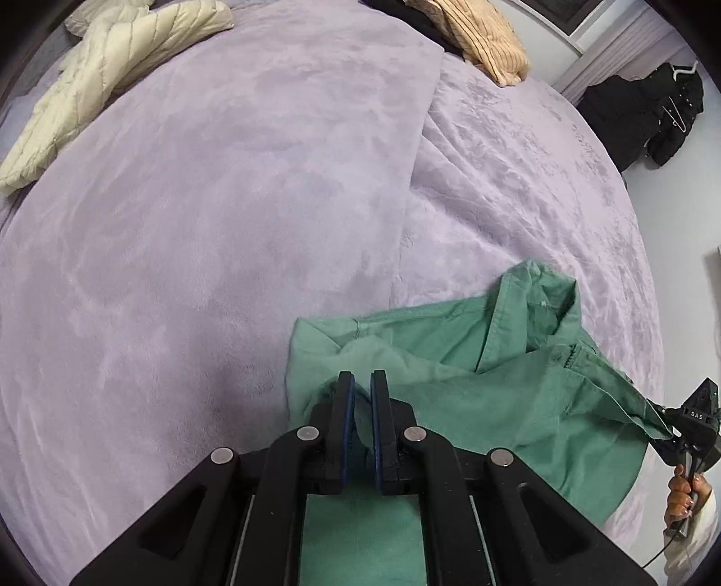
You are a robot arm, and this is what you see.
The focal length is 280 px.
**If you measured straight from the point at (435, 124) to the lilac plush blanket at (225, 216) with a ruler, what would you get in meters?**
0.327 m.

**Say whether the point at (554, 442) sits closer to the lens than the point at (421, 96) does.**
Yes.

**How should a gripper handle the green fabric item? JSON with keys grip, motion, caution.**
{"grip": "pinch a single edge or corner lightly", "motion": "lift slowly and pull it flat before folding", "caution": "avoid pinching the bed cover underneath along with it"}

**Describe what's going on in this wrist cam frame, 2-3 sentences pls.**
A green garment is laid out on a bed with a pale purple plush cover, with the camera's own black gripper jaws over it at the bottom. On the right, a hand holds another black gripper device at the garment's edge. Other clothes or bedding sit around the far side, including a cream quilted item, a tan striped piece and black clothing by the wall.

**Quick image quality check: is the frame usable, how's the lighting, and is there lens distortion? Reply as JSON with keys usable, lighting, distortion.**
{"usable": true, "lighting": "bright enough, fairly even indoor light", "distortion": "strong wide-angle curvature, dark at the corners"}

